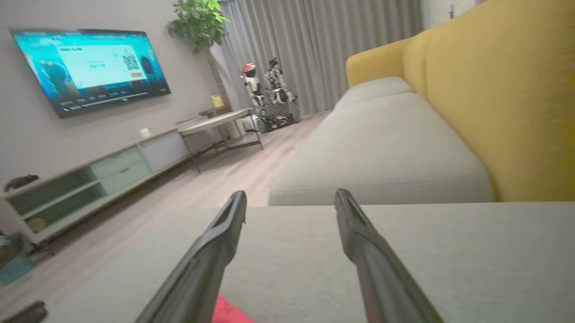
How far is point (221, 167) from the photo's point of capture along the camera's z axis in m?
2.298

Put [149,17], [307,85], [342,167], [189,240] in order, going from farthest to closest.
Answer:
[307,85] → [149,17] → [342,167] → [189,240]

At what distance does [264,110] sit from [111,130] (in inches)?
77.13

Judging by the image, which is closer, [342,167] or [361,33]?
[342,167]

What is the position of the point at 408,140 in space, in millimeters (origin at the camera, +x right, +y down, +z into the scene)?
(348, -114, 636)

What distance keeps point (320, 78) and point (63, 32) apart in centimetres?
301.2

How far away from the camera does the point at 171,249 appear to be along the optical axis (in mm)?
433

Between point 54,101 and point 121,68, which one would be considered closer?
point 54,101

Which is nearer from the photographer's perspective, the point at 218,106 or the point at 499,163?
the point at 499,163

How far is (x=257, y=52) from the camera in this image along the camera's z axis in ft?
11.921

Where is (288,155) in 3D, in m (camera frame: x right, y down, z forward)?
(0.003, -0.221, 2.030)

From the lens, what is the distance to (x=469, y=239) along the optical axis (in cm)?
25.8

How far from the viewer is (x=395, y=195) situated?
1.652 feet

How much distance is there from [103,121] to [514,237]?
2.788 metres

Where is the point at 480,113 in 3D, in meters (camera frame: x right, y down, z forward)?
(0.477, -0.163, 0.531)

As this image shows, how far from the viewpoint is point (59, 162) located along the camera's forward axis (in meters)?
1.732

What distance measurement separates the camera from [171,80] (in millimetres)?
2784

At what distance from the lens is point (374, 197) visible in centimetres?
52.3

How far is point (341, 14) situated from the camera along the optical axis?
3.023 metres

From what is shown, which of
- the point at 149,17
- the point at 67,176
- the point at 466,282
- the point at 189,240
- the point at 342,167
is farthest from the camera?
the point at 149,17

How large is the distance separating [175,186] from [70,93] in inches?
45.98

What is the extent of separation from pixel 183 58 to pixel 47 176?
2.163m

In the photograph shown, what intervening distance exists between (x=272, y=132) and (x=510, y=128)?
299.3 centimetres
